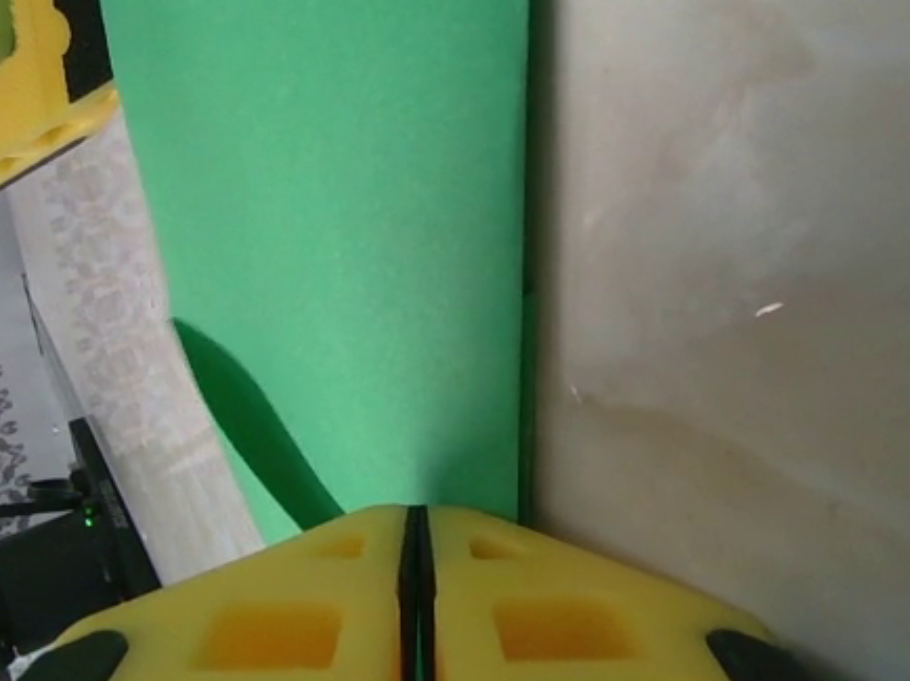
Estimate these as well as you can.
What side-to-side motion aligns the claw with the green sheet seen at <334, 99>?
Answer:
left: 1.0 cm
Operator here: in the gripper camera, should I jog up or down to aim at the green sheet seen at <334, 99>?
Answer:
up
